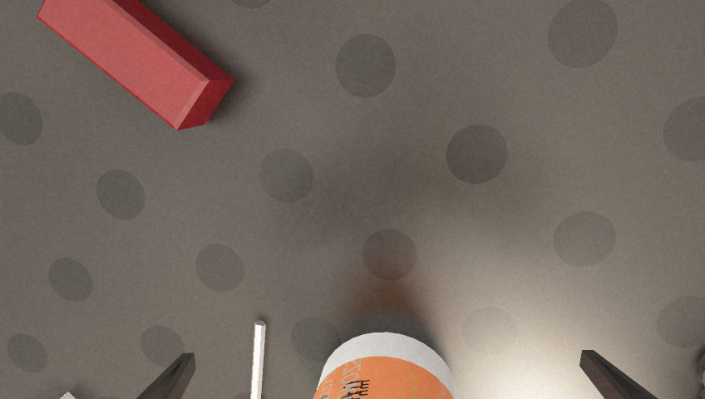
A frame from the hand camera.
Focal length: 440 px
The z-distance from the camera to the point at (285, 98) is 14.6 cm.
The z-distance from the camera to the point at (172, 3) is 14.2 cm.
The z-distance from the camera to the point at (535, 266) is 14.9 cm.
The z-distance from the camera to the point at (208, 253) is 16.5 cm.
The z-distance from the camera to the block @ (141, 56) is 12.7 cm.
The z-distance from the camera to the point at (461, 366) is 16.3 cm.
